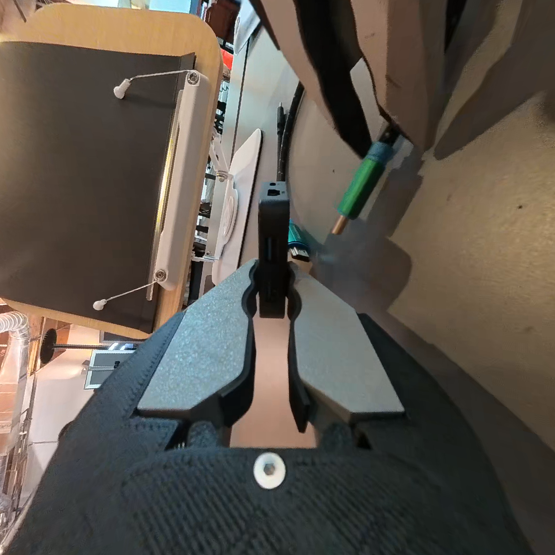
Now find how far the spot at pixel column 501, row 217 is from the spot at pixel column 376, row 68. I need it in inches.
2.5
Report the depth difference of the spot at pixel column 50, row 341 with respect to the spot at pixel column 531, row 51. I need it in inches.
112.8
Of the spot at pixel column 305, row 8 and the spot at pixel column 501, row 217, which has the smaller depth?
spot at pixel column 501, row 217
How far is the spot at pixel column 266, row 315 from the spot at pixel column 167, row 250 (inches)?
6.5
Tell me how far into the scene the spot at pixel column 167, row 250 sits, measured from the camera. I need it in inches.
10.0
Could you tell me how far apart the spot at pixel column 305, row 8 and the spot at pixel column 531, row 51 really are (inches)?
3.2
